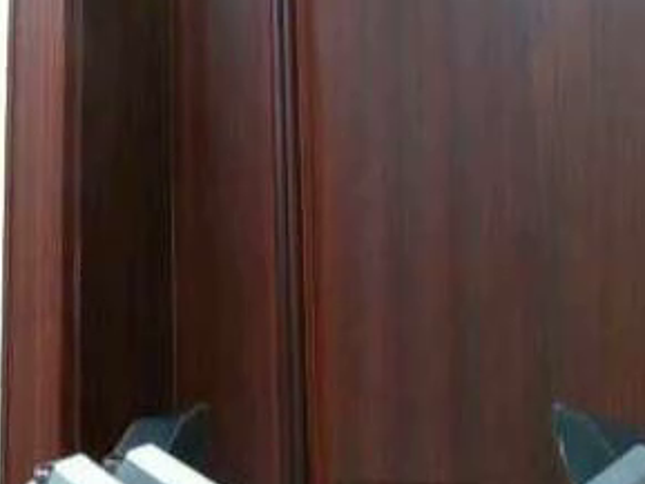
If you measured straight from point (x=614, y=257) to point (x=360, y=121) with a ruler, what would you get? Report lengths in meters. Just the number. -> 0.198
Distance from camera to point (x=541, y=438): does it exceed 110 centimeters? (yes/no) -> No.
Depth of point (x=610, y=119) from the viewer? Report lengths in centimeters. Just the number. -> 44.1
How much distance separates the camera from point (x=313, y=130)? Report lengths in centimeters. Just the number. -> 56.5
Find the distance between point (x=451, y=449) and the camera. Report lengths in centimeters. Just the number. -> 48.7
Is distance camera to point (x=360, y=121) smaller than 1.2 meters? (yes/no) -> Yes.
